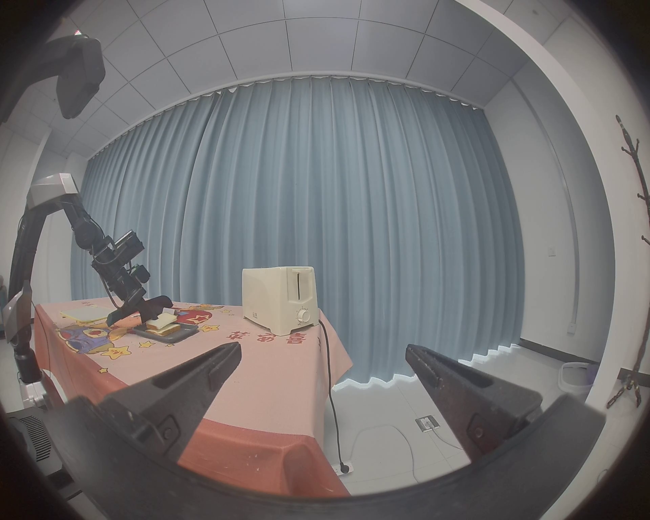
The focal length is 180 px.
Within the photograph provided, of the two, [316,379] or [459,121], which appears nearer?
[316,379]

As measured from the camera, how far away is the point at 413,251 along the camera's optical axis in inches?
48.62

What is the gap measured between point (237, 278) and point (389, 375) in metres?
1.401

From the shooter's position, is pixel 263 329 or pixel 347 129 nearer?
pixel 263 329

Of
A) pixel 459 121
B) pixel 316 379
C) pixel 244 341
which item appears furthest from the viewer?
pixel 459 121

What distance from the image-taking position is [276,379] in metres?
0.219

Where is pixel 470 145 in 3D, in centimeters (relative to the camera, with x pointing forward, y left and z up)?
(126.8, -148.4, 117.9)

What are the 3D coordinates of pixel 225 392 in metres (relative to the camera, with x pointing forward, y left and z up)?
(0.175, 0.127, -0.170)

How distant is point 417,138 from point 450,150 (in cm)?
34.3

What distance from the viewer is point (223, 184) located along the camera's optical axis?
1.260m

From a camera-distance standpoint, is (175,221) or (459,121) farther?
(459,121)

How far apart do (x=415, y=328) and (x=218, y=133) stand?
2.417 metres

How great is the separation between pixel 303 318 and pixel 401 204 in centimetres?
119.6

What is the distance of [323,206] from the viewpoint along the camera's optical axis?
1.250m

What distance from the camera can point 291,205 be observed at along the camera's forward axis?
1.255 m

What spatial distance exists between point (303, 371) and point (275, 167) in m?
1.398

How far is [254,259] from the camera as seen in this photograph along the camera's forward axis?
119.6 centimetres

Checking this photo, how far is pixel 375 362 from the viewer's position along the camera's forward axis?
47.53 inches

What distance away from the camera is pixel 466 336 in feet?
4.005

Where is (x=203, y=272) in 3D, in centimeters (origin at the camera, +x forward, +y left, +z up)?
(118.3, 91.6, -8.7)

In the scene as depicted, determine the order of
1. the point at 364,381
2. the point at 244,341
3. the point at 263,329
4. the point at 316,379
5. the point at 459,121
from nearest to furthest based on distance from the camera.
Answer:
the point at 316,379 < the point at 244,341 < the point at 263,329 < the point at 364,381 < the point at 459,121

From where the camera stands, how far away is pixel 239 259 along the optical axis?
1.217 meters

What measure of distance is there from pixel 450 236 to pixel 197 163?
2224 millimetres
